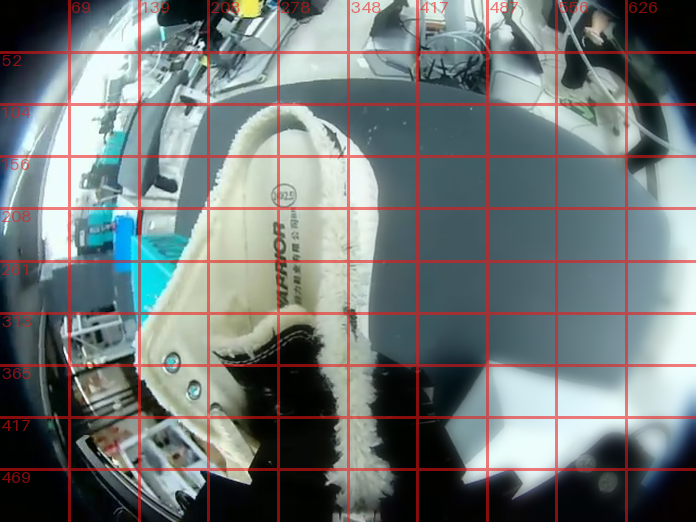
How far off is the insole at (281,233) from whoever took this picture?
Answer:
About 9.8 cm.
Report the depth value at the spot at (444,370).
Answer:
About 29.7 cm.
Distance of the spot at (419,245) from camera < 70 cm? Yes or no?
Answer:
Yes.
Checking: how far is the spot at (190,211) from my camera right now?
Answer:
About 48.0 cm.
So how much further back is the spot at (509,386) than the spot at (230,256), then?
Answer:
About 11.5 cm.
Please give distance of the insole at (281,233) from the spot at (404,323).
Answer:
About 25.6 cm.
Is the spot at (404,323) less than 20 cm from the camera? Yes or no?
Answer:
No.
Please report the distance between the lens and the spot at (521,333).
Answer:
About 25.0 cm.
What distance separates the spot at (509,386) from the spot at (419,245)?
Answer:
About 22.5 cm.
